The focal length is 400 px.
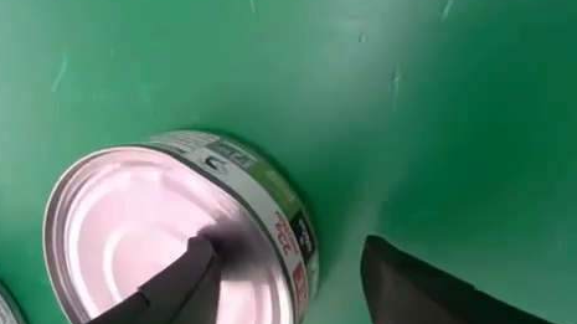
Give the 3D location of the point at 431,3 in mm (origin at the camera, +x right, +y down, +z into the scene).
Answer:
(34, -38, 103)

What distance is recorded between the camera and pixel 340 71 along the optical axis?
0.374ft

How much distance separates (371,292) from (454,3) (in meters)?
0.07

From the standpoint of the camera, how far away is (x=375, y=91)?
113 millimetres

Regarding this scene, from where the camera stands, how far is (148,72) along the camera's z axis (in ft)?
0.43

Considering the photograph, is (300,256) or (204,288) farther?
(300,256)

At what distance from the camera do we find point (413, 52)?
107 mm

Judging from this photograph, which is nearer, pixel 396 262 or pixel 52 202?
pixel 396 262

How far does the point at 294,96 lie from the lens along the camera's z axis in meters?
0.12

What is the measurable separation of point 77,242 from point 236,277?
0.184ft

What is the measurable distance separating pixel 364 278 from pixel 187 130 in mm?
70

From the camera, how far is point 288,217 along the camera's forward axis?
0.368ft

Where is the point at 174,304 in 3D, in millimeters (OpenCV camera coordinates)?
(-19, 24, 66)

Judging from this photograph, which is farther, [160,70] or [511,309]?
[160,70]

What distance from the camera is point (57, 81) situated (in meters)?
0.14

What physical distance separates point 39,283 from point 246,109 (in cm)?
14.4

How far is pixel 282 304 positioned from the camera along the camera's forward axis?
0.10 m

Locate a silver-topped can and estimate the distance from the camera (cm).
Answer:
(128, 230), 11.4 cm
